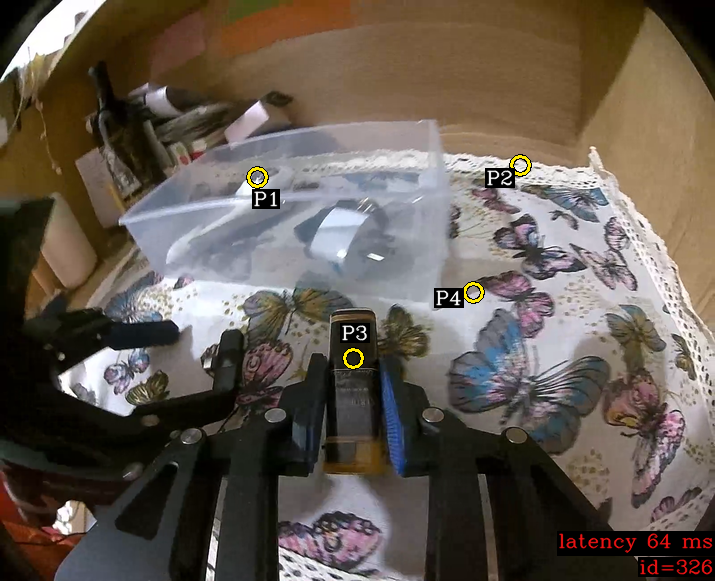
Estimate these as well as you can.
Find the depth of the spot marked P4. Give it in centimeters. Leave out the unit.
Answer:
16.3
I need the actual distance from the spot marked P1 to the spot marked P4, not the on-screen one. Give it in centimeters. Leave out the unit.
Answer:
22.4
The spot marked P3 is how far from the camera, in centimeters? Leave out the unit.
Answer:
11.6
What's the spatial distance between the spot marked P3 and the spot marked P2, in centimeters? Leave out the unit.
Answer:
30.3
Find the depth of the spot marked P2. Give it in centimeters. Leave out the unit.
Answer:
25.3
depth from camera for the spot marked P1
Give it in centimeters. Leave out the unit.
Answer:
24.8
